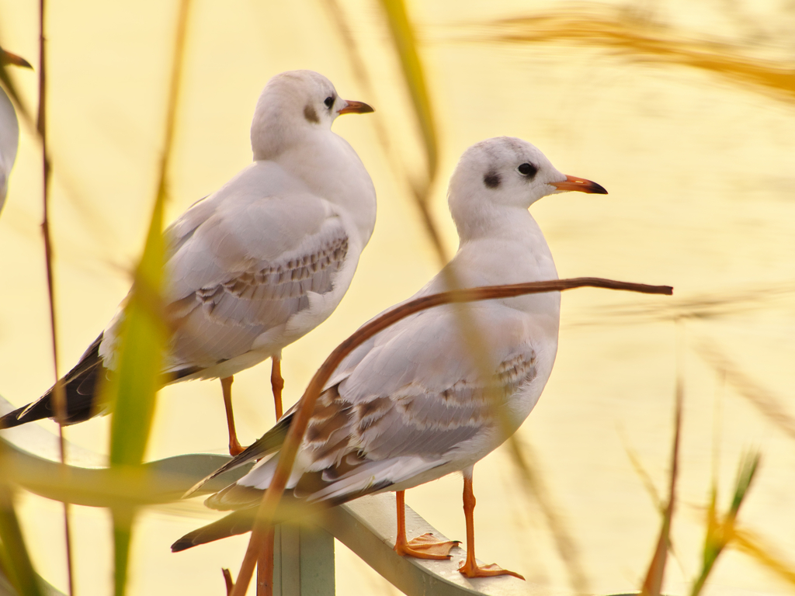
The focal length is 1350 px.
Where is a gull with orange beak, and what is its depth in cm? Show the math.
Location: (432, 365)
Opposite edges: (181, 550), (569, 178)
Span in the image = sqrt((569 - 181)^2 + (550 - 178)^2) = 538 px
True span ≈ 31.0 cm
Depth = focal length * true span / span in the image = 1350 * 31.0 / 538 = 77.8 cm
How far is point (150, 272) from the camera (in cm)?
38.2
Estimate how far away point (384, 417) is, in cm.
76.5
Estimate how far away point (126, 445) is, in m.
0.38
